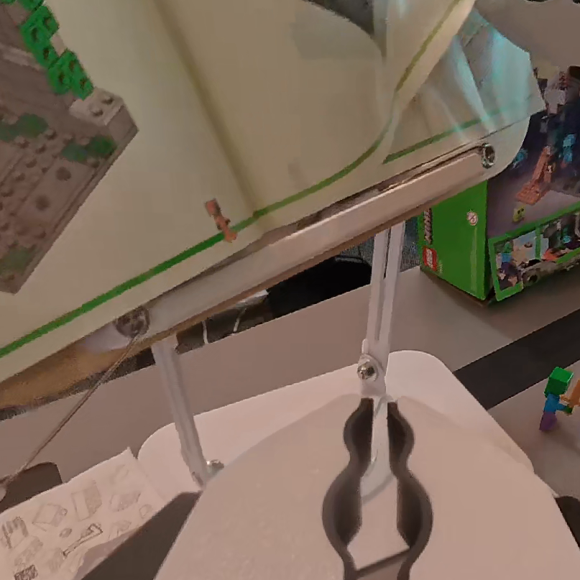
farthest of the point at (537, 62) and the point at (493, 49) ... The point at (537, 62).
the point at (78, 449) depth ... 16.2 inches.
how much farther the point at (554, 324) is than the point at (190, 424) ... 6.1 inches.
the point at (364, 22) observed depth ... 10.1 inches.
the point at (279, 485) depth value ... 3.6 inches.
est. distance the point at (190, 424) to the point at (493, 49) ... 9.4 inches.
